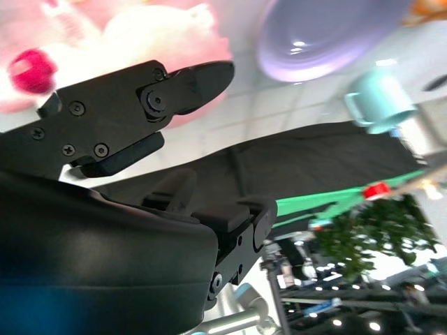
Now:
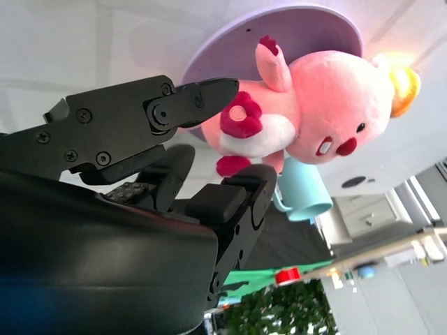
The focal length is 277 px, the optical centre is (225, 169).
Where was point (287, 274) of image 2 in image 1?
[375, 189]
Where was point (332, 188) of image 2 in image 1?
[414, 93]
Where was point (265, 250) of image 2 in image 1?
[348, 170]
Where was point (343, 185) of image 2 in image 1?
[426, 89]
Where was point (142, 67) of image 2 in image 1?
[222, 30]
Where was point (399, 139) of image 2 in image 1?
out of view
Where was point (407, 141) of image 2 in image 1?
out of view
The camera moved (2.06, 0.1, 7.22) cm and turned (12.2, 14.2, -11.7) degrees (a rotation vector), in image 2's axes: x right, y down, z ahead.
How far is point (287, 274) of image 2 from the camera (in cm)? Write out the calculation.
Same point in image 1: (375, 189)
Lens distortion: small
With the camera's turn undone = (375, 189) rotated by (-12.2, -14.2, 11.7) degrees = (288, 268)
Parallax in y = 268 − 274 = -6 px, too small to triangulate
Depth ≈ 101.1 cm
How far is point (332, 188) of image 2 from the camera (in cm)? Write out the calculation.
Same point in image 1: (414, 93)
Lens distortion: small
With the camera's turn undone = (414, 93) rotated by (-12.2, -14.2, 11.7) degrees = (328, 187)
Parallax in x = 328 − 332 = -4 px, too small to triangulate
Depth ≈ 66.3 cm
